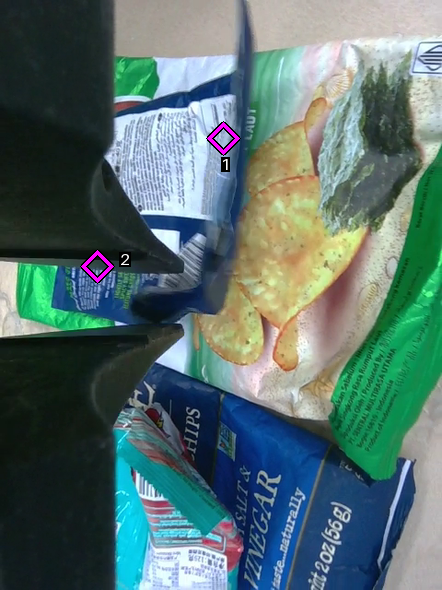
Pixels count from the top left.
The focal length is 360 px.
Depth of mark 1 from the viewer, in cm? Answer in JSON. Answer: {"estimate_cm": 16.5}
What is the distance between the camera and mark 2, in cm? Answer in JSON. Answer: {"estimate_cm": 11.8}
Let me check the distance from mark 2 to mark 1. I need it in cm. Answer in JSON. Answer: {"estimate_cm": 9.0}
